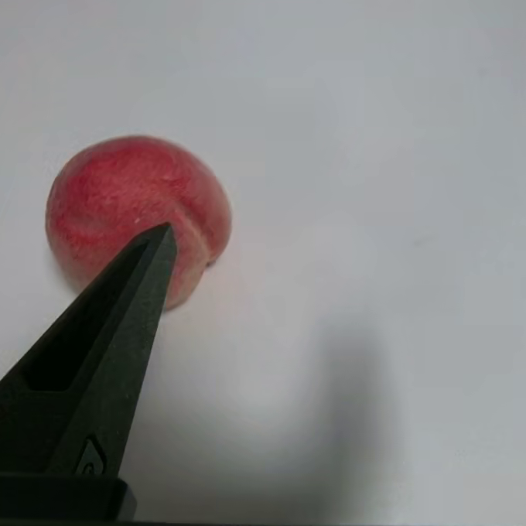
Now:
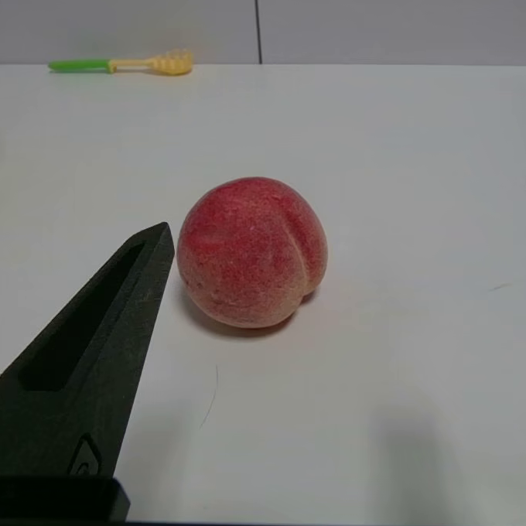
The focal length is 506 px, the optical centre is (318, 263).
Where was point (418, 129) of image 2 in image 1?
[343, 10]
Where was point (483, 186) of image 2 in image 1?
[410, 102]
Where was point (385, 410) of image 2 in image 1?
[292, 395]
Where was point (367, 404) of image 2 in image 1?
[273, 389]
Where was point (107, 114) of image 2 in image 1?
out of view
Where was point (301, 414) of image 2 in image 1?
[204, 406]
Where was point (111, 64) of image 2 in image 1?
out of view
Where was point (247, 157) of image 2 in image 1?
[135, 40]
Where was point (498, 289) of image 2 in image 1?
[415, 243]
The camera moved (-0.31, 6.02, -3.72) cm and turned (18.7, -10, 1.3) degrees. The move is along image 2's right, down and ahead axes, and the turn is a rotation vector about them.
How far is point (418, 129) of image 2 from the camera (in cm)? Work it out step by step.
Same point in image 1: (343, 10)
Lens distortion: small
Corrected for the turn = (343, 10) rotated by (-18.7, 10, -1.3) degrees = (423, 189)
Disparity in y = 189 - 129 = 60 px
Pixels from centre = 189 - 263 = -74 px
Depth = (focal length × move down - pixels from centre × move ahead) / disparity = (506 × 6.02 - (-74) × (-3.72)) / 60 = (3046.12 - 275.28) / 60 = 2770.84 / 60 = 46.2 cm
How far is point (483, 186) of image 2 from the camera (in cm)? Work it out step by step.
Same point in image 1: (410, 102)
Lens distortion: small
Corrected for the turn = (410, 102) rotated by (-18.7, 10, -1.3) degrees = (497, 266)
Disparity in y = 266 - 186 = 80 px
Pixels from centre = 266 - 263 = 3 px
Depth = (focal length × move down - pixels from centre × move ahead) / disparity = (506 × 6.02 - 3 × (-3.72)) / 80 = (3046.12 - (-11.16)) / 80 = 3057.28 / 80 = 38.2 cm
